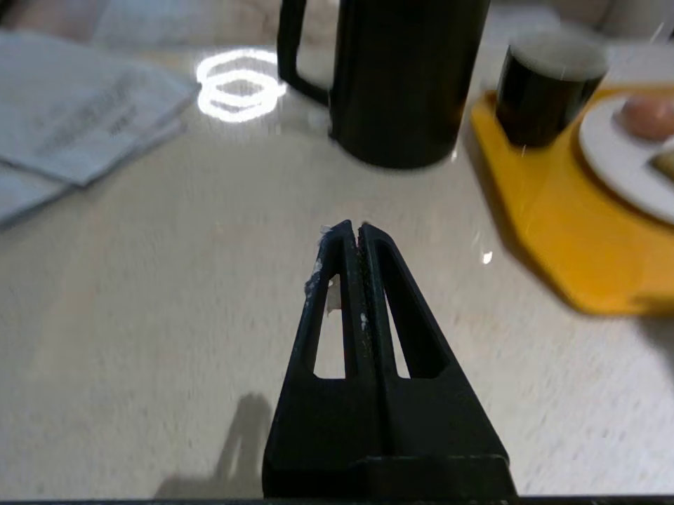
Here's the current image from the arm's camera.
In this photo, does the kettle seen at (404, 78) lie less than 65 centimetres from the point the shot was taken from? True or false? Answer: True.
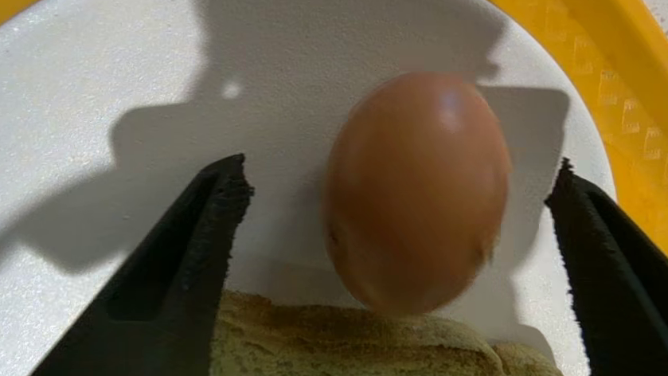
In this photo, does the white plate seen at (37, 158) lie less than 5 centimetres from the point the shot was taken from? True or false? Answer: False.
